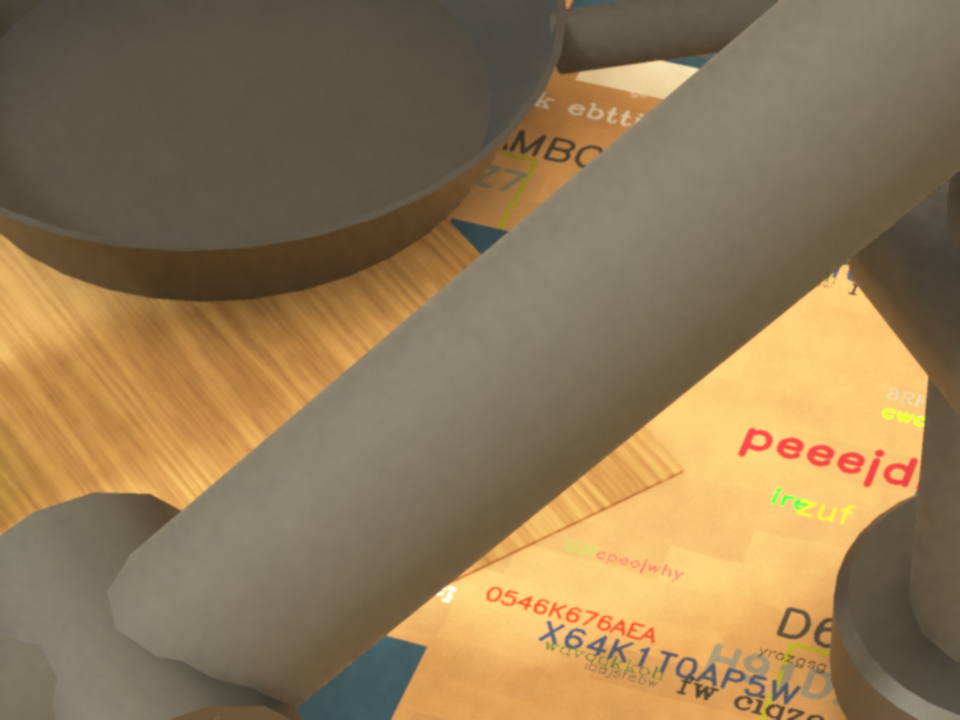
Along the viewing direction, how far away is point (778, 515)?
~1116 mm.
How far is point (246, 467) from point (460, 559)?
~63 mm.
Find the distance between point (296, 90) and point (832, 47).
~425 mm.
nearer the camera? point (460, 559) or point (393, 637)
Point (460, 559).
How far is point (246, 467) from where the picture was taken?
~951 mm.
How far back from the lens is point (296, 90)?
~1261 mm.
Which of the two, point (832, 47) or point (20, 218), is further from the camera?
Point (20, 218).
